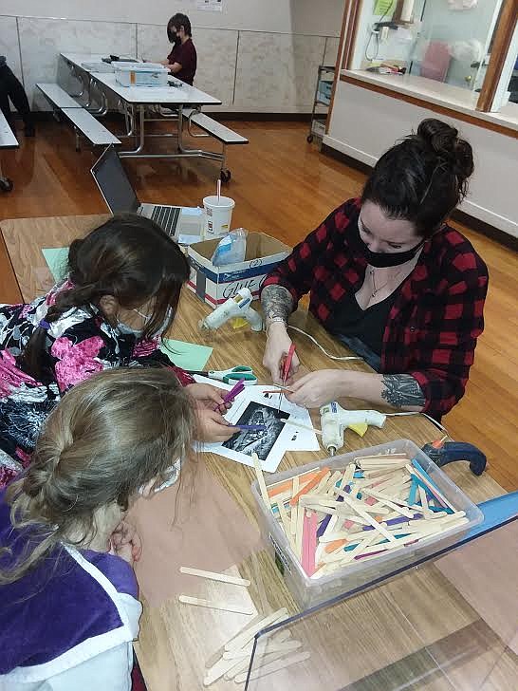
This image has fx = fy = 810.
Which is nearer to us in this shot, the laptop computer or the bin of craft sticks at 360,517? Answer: the bin of craft sticks
